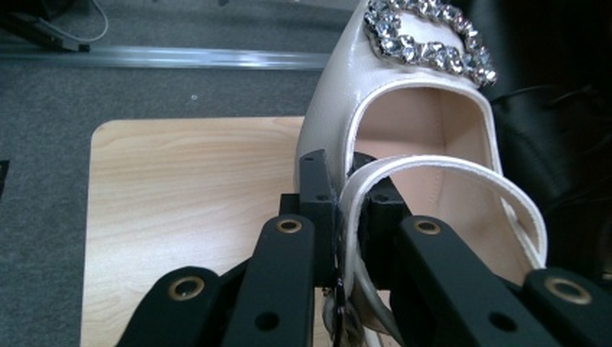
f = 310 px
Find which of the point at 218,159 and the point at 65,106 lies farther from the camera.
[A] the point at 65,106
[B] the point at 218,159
[A]
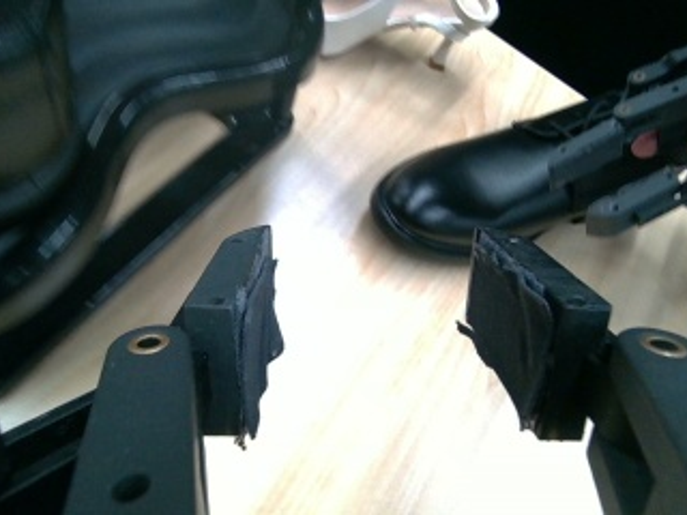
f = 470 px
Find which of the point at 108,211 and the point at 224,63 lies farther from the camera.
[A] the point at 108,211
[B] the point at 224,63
[B]
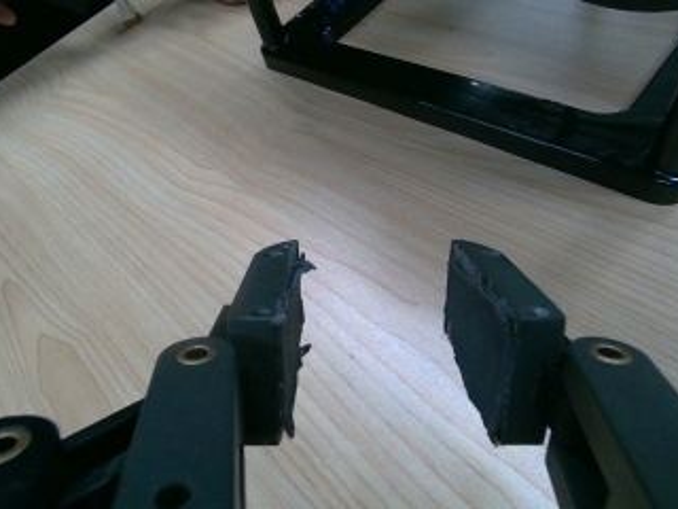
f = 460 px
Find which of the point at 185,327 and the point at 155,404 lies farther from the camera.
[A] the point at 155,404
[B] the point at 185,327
[B]
